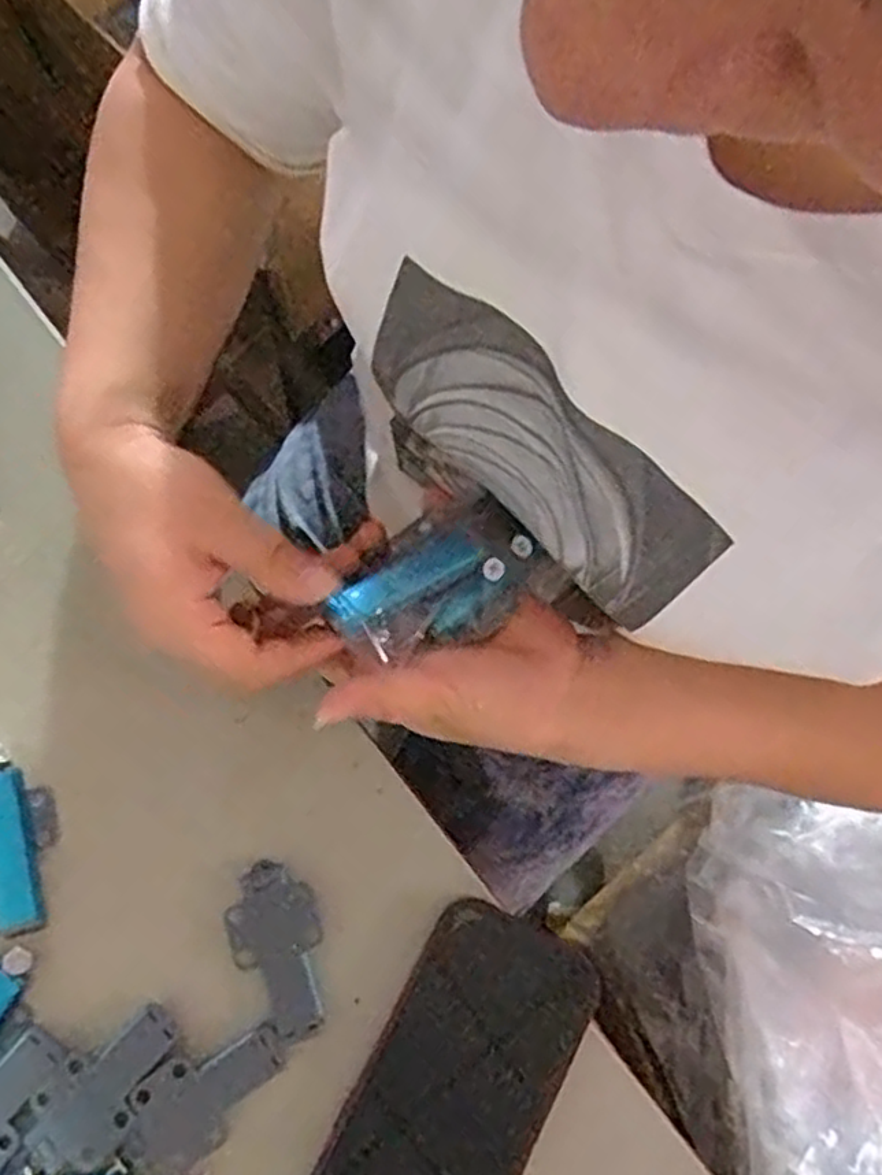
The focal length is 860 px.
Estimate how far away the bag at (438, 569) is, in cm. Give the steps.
Opposite edges: (352, 648), (525, 528)
True span: about 9.5 cm
Span in pixels = sqrt((525 - 352)^2 + (648 - 528)^2) = 211 px
Depth = focal length * true span / span in pixels = 860 * 9.5 / 211 = 38.7 cm
